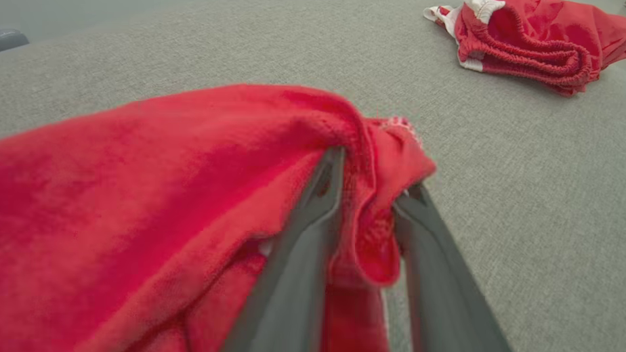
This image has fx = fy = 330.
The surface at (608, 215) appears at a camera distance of 18.0 centimeters.
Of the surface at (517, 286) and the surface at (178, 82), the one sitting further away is the surface at (178, 82).
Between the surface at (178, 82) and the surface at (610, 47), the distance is 33.9 centimeters.
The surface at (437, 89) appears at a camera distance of 23.2 centimeters.
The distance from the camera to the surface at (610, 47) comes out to 23.6 centimeters.
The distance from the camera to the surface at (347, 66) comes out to 24.1 centimeters.
